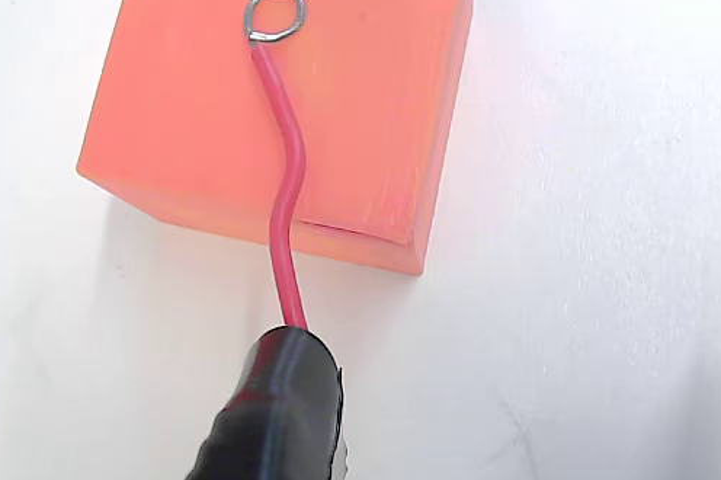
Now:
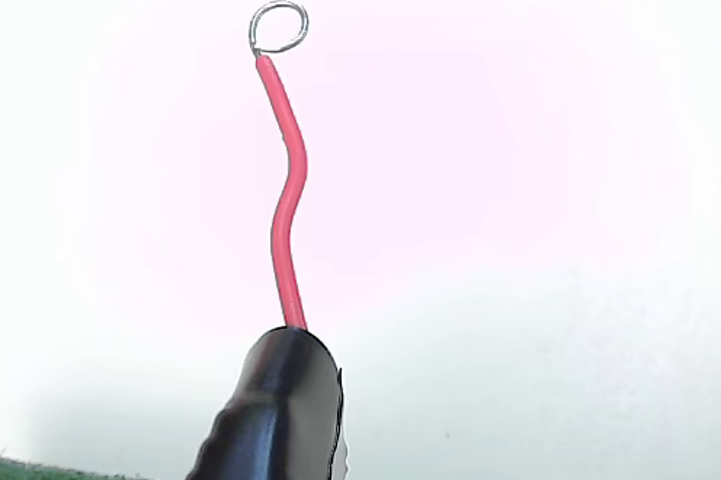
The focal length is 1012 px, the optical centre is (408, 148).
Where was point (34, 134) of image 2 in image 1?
out of view
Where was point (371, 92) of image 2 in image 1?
out of view
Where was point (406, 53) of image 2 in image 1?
out of view
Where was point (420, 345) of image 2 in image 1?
out of view
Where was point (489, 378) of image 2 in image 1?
out of view
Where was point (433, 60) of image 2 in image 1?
out of view
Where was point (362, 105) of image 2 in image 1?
out of view
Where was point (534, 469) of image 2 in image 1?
out of view
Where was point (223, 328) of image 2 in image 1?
out of view
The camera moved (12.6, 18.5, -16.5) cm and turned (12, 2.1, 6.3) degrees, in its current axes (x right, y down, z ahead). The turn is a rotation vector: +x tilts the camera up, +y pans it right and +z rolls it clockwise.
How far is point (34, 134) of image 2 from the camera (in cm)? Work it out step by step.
Match in image 1: out of view, so can't triangulate
Estimated depth ≈ 22.5 cm
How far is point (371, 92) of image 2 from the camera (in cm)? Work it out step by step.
Match in image 1: out of view, so can't triangulate
Estimated depth ≈ 22.4 cm
